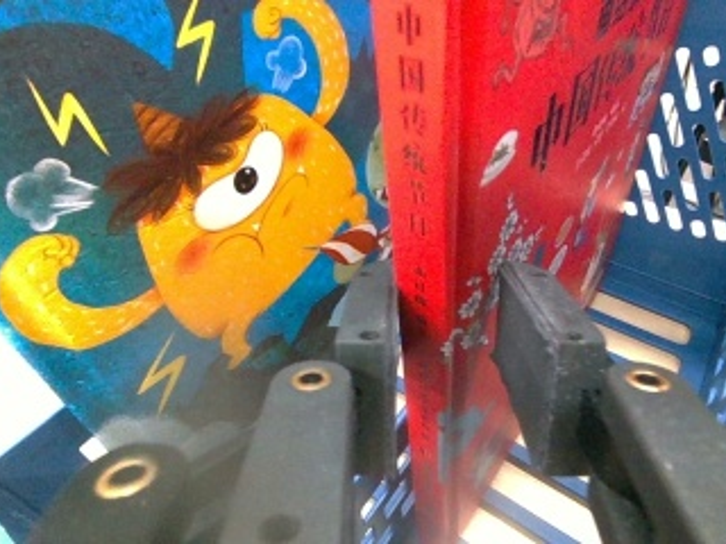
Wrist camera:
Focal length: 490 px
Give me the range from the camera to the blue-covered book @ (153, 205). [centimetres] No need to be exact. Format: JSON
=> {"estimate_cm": 13}
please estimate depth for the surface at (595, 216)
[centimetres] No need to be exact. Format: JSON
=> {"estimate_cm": 18}
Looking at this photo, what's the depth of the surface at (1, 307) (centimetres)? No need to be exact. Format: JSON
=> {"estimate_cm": 12}
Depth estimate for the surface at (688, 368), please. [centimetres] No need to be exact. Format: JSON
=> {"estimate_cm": 23}
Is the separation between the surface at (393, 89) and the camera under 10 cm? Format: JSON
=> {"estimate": true}
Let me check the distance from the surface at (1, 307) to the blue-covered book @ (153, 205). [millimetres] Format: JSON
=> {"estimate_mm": 41}
